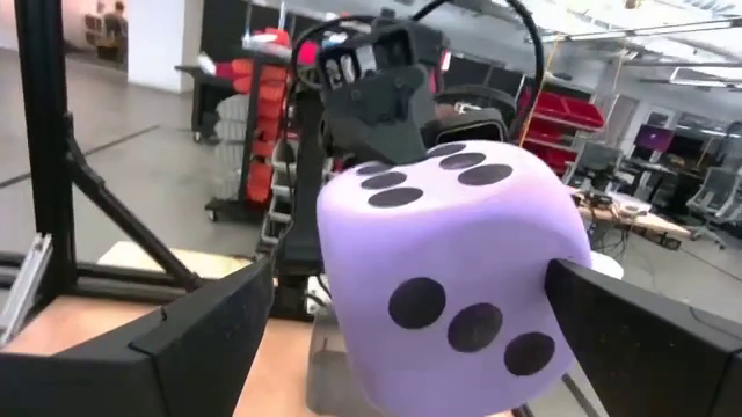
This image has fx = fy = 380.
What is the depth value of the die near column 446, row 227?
About 104mm.
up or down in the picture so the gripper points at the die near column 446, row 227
Up.
